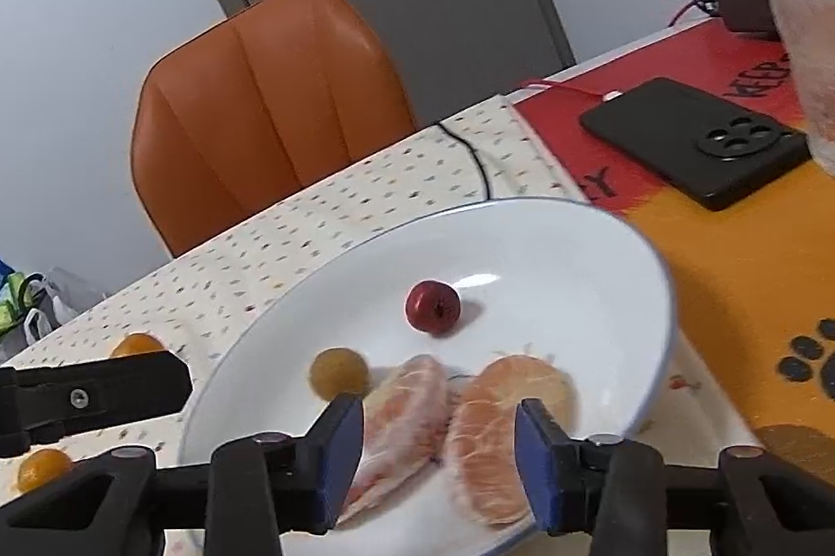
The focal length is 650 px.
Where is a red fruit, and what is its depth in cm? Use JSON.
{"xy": [434, 307], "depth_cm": 29.4}
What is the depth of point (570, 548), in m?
0.189
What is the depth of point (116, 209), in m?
1.930
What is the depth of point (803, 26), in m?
0.241
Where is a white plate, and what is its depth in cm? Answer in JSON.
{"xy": [564, 284], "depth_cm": 27.5}
